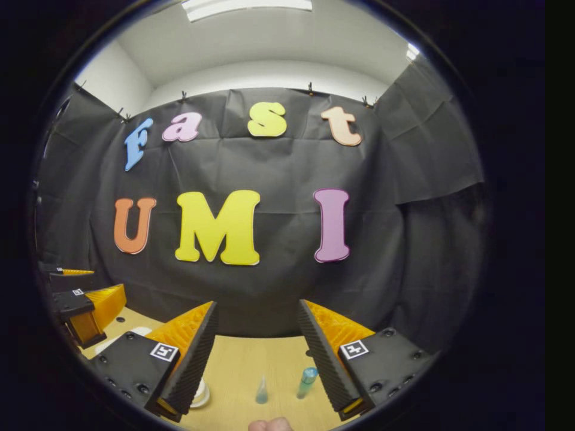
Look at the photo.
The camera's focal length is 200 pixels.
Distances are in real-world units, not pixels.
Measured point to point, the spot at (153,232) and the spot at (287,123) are 35.6in apart.
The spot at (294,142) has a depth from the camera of 34.6in.
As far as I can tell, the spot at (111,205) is 32.2in from the camera.
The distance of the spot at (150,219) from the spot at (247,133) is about 26.7in.
